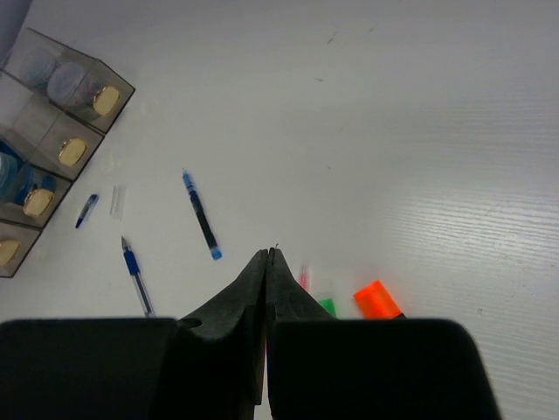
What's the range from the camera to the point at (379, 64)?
35.6 centimetres
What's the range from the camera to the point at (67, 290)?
42.6 centimetres
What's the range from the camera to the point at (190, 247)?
37.6 centimetres
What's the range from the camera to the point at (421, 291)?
28.1 centimetres
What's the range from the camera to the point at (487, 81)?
31.0 centimetres
